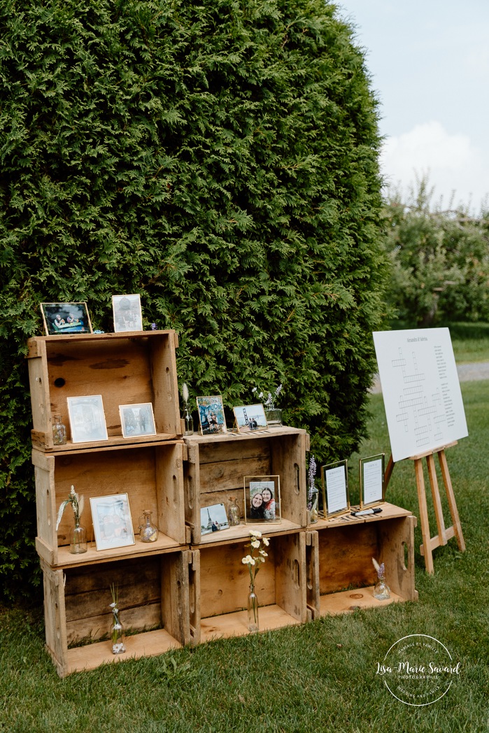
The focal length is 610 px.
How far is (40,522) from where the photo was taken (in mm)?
3084

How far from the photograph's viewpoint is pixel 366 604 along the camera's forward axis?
11.7ft

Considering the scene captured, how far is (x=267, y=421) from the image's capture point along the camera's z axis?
3555 mm

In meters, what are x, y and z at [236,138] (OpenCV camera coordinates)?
(-0.05, -1.35, 3.60)

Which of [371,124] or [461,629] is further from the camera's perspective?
[371,124]

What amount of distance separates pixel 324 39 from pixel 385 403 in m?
2.45

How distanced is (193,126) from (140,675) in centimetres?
288

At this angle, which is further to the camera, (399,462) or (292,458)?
(399,462)

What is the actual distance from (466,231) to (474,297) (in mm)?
2044

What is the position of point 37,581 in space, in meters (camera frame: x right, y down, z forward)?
(-1.13, 1.18, 3.32)

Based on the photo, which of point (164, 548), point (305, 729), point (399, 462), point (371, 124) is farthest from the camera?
point (399, 462)

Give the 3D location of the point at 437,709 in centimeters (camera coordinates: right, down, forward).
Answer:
(80, 143, 252)

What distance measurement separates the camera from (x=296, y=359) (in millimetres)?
3996

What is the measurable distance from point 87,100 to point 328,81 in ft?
5.53

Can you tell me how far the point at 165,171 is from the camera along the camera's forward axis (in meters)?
3.44

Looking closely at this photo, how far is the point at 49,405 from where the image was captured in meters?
2.85

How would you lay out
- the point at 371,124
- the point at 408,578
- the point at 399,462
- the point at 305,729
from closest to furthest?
the point at 305,729 < the point at 408,578 < the point at 371,124 < the point at 399,462

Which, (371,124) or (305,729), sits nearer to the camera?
(305,729)

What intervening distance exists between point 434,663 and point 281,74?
11.1 feet

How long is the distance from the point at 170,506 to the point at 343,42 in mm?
3272

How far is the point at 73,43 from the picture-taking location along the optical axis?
3.10 m

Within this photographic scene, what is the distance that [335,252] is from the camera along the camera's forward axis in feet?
13.4

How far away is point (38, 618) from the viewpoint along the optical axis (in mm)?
3359
